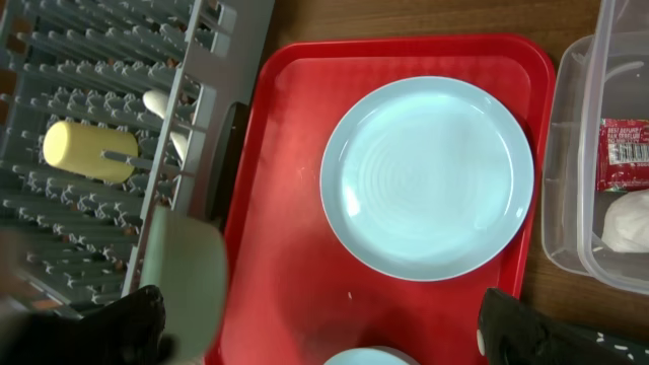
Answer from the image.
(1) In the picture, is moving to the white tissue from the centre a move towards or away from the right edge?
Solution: towards
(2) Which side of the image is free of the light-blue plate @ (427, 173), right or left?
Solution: left
